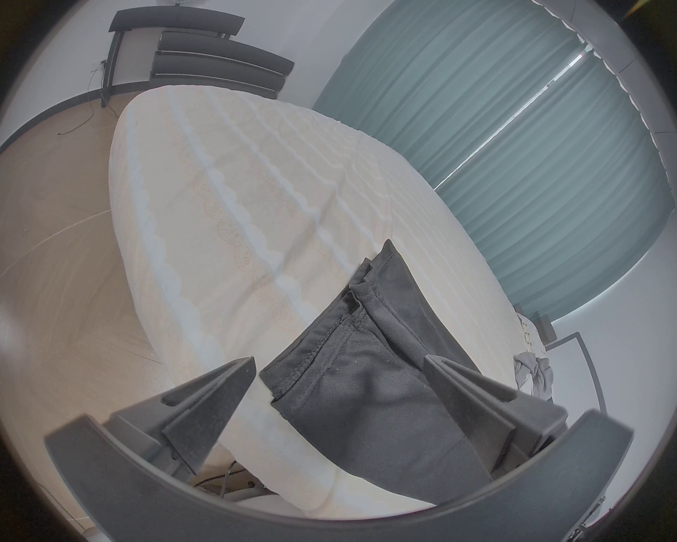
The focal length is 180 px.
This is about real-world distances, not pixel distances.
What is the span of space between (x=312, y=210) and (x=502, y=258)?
1.761 metres

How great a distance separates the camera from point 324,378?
12.0 centimetres

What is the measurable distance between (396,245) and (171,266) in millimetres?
293

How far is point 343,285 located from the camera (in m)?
0.182

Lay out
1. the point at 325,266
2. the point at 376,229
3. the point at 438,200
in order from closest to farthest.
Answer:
the point at 325,266 < the point at 376,229 < the point at 438,200

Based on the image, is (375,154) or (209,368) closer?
(209,368)

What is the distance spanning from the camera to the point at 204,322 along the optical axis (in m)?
0.099

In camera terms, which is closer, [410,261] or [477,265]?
[410,261]

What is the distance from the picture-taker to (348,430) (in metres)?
0.108

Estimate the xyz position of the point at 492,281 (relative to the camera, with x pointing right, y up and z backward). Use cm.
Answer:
(80.7, -5.4, -77.4)

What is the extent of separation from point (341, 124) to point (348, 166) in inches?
15.66

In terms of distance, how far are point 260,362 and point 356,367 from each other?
0.074 m

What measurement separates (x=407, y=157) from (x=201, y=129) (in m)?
1.674

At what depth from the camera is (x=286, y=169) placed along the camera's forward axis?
0.226 metres

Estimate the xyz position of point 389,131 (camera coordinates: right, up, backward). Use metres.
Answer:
(0.479, 1.282, -1.389)

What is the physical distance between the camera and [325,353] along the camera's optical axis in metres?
0.130

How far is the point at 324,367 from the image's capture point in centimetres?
12.3

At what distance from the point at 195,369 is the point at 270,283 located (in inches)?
3.15

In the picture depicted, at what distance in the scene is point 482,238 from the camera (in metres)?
1.270

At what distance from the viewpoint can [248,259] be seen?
0.135 metres

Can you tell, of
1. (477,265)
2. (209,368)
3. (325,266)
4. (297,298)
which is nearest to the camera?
(209,368)

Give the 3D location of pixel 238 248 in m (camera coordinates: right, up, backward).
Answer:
(-0.079, 0.018, -0.134)
